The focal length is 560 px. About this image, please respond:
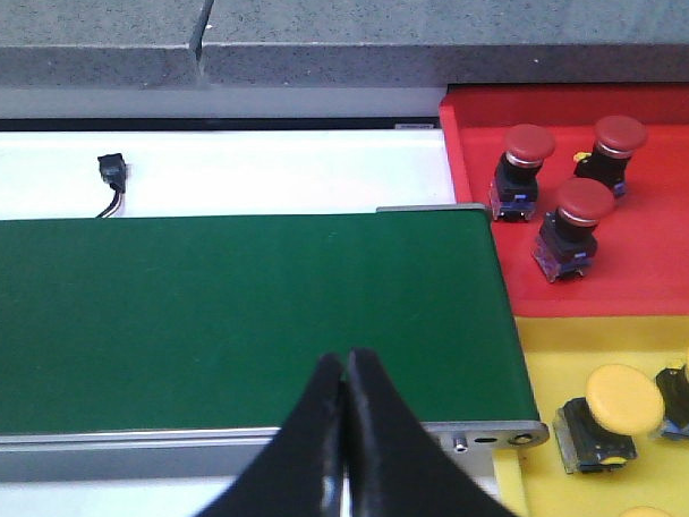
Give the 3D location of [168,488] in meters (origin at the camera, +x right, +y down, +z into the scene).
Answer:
(-0.105, 0.137, 0.340)

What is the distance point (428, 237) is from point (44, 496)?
0.282 metres

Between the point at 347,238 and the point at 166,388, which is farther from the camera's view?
the point at 347,238

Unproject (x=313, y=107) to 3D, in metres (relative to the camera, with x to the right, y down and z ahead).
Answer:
(-0.030, -0.145, 0.533)

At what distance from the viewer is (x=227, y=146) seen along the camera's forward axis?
528 mm

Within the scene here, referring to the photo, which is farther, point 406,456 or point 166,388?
point 166,388

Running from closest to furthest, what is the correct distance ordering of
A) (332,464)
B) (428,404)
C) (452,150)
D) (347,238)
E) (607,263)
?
1. (332,464)
2. (428,404)
3. (347,238)
4. (607,263)
5. (452,150)

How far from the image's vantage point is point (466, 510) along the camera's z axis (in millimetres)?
63

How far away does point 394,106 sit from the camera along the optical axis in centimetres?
53.2

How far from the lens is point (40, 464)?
0.315 metres

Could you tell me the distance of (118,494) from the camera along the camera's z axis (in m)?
0.338

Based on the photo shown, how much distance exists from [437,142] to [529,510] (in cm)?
33.4

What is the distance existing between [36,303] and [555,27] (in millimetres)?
449

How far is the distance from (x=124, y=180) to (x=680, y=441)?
1.517 ft

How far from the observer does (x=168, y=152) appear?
523 millimetres

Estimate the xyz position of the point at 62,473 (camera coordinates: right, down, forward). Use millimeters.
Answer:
(-163, 124, 330)

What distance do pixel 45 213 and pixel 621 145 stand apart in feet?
1.519

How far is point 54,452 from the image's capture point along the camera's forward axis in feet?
0.983

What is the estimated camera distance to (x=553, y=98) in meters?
0.510

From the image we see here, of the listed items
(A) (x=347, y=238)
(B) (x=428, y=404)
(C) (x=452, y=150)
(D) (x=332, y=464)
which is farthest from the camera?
(C) (x=452, y=150)

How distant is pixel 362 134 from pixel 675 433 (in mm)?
352

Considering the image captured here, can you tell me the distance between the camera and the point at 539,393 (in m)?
0.371

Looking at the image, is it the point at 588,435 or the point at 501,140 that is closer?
the point at 588,435
